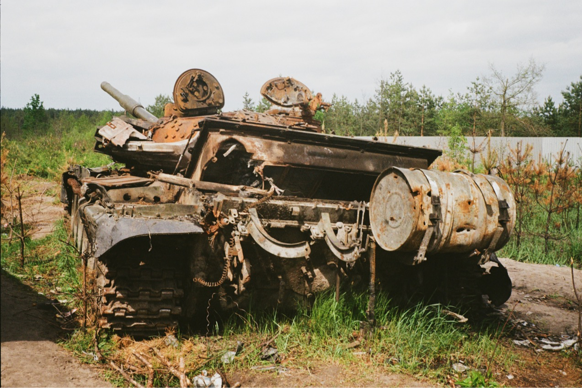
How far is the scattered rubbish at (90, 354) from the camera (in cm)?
382.6
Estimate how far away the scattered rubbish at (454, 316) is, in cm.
440.2
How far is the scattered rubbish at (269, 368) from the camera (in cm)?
387.9
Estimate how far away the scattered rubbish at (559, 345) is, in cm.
493.4
